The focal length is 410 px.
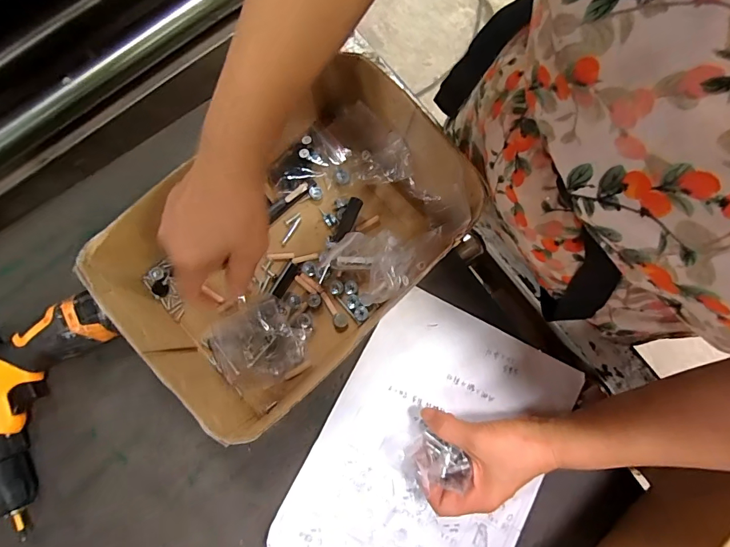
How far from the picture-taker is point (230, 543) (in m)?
0.39

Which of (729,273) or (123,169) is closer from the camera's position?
(729,273)

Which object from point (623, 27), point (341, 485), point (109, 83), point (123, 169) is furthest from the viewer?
point (109, 83)

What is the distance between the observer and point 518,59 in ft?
1.00

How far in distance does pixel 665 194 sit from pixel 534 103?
0.09 meters

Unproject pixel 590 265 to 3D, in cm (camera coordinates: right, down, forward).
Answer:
(16.3, -0.6, 29.4)

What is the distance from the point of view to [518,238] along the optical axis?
1.112 ft

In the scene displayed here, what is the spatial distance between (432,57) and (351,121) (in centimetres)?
121.5

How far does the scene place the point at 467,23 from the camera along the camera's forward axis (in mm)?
1479

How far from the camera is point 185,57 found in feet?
1.79

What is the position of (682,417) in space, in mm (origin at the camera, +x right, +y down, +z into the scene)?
(245, 111, 313)

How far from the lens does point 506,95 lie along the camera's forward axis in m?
0.30

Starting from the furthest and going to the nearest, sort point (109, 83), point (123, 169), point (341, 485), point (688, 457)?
point (109, 83) > point (123, 169) > point (341, 485) > point (688, 457)

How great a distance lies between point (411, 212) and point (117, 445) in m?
0.38

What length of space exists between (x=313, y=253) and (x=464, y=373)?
0.20 meters

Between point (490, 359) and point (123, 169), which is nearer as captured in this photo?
point (490, 359)

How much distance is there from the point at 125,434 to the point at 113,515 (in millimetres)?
73

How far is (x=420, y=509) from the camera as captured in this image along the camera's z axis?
393 mm

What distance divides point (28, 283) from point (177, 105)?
30.8cm

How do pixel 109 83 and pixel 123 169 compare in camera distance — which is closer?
pixel 123 169

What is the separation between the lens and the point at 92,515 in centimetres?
38.8

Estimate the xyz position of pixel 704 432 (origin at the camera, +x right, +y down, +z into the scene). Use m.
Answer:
(0.253, 0.119, 0.303)

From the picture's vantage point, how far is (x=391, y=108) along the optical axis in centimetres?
38.5
